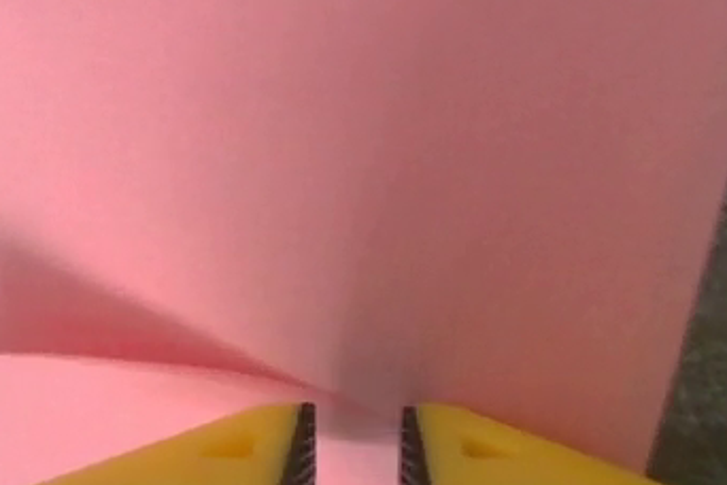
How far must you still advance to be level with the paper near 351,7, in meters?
0.01 meters.
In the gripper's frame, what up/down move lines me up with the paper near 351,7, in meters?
0.05 meters up.
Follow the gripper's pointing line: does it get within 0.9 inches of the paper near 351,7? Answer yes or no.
No.
